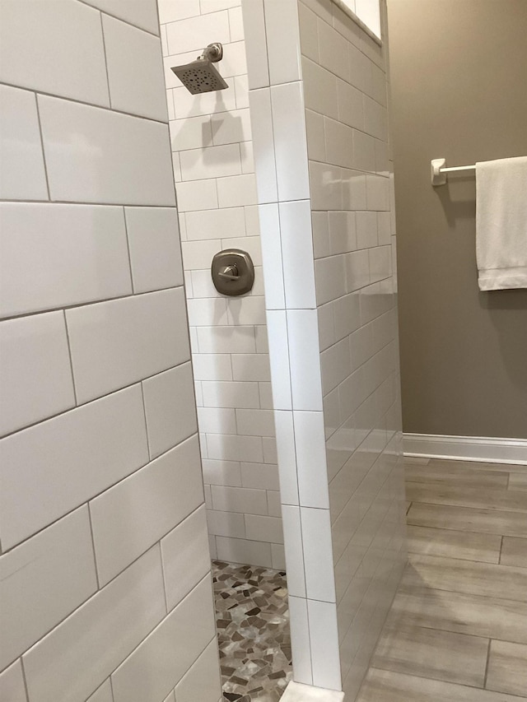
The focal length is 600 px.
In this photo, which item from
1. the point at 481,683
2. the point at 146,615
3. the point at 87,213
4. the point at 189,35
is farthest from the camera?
the point at 189,35

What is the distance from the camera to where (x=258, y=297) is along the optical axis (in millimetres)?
2066

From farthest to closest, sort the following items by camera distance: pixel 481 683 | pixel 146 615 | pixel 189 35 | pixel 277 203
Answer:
pixel 189 35
pixel 481 683
pixel 277 203
pixel 146 615

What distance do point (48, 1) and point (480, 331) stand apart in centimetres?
268

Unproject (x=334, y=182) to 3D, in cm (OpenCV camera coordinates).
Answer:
(17, -40, 141)

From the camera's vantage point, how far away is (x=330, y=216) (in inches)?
54.6

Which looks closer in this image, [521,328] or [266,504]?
[266,504]

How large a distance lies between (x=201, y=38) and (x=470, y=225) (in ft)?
5.07

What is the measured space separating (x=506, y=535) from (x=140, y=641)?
1977 millimetres

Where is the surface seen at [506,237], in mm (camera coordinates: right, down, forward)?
(1096, -514, 2717)

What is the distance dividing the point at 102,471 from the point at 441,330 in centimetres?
259

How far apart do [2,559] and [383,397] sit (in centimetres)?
151

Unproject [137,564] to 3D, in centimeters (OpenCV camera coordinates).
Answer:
(-15, 25, 71)

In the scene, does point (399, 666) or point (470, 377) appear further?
point (470, 377)

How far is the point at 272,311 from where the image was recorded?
1357mm

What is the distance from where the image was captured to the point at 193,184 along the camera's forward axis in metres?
2.08

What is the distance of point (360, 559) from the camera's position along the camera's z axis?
1640mm

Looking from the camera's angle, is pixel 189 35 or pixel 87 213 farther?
pixel 189 35

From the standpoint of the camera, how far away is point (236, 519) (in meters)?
2.29

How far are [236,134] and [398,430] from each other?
1.15 m

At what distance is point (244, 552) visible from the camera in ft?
7.54

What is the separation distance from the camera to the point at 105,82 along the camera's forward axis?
2.11 ft

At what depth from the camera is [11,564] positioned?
1.78 feet
